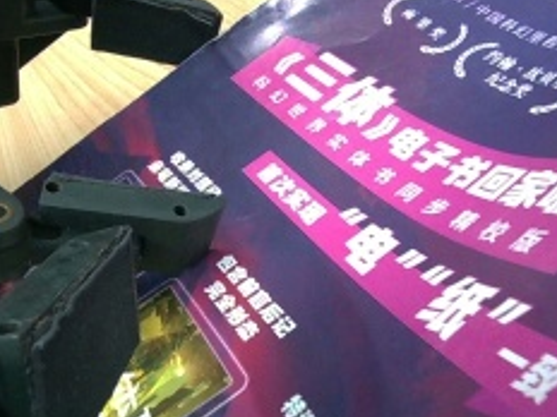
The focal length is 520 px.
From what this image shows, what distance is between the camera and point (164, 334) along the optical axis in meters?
0.130

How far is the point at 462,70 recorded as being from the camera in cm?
13.4

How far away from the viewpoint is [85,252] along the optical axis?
0.082 meters

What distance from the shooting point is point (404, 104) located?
138 millimetres

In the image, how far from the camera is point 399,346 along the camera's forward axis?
0.103 meters

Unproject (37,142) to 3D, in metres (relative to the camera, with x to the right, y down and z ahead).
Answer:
(-0.114, -0.031, 0.249)

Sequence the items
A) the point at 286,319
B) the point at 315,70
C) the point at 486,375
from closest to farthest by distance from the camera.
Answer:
1. the point at 486,375
2. the point at 286,319
3. the point at 315,70

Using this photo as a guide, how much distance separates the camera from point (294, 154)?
0.477 feet

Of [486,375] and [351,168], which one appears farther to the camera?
[351,168]

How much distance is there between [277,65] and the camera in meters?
0.167

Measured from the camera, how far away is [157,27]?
17.9 centimetres

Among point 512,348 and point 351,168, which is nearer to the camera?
point 512,348

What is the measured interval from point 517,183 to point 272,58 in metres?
0.090

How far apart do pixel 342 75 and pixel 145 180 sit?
6.9 centimetres

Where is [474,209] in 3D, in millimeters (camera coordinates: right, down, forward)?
(43, 0, 112)

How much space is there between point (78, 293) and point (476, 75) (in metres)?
0.108

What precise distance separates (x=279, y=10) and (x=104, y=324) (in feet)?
0.438

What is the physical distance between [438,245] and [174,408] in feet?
0.227

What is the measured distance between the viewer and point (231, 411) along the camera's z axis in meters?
0.111

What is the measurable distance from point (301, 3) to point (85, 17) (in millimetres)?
71

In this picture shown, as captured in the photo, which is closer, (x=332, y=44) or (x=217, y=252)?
(x=217, y=252)

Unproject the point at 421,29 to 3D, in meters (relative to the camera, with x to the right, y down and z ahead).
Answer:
(0.041, -0.051, 0.148)

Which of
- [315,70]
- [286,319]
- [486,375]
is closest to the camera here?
[486,375]
